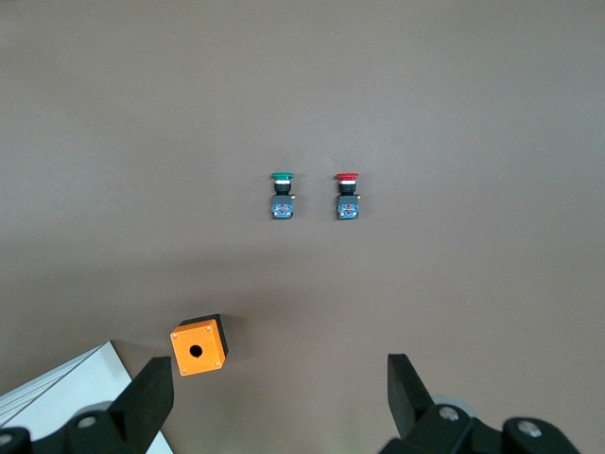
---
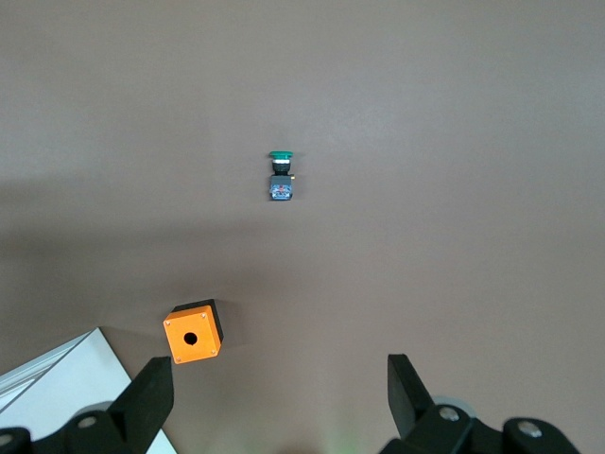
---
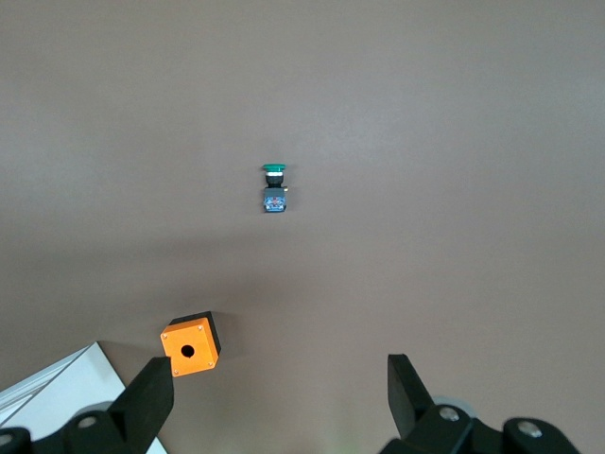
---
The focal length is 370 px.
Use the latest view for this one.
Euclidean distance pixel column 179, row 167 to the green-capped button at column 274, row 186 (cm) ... 16
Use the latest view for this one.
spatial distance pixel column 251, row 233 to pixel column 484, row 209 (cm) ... 41
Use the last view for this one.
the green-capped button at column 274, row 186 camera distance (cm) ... 60
